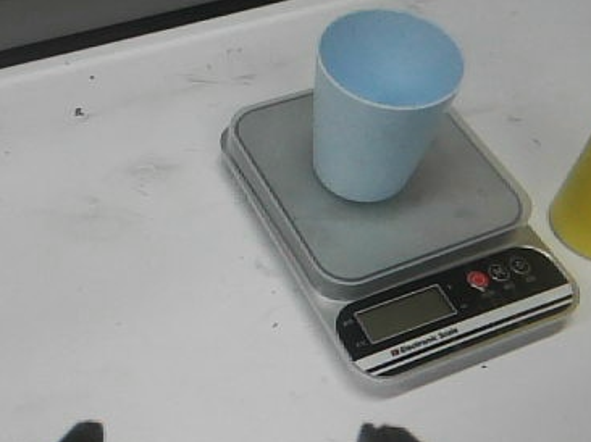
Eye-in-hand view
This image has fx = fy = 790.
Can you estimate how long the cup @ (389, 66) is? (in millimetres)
100 millimetres
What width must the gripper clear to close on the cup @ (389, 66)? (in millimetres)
65 millimetres
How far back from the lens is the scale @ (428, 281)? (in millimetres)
444 millimetres
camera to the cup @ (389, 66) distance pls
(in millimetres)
433 millimetres
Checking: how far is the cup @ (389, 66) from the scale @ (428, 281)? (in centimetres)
12.0 centimetres
